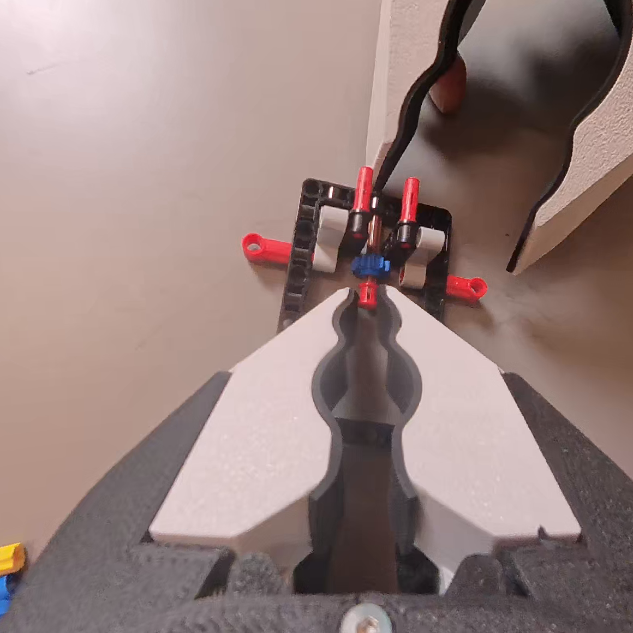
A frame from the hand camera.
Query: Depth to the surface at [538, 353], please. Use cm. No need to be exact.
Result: 17 centimetres
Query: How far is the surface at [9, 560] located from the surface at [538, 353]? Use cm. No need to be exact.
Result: 18 centimetres
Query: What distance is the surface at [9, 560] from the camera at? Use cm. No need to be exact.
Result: 13 centimetres
